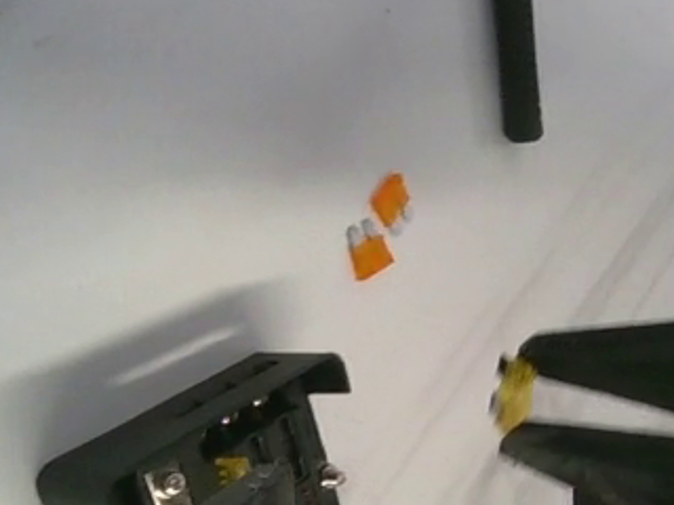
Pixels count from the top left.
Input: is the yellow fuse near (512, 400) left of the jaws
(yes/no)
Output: no
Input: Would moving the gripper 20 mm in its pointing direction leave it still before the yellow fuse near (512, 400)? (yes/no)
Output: yes
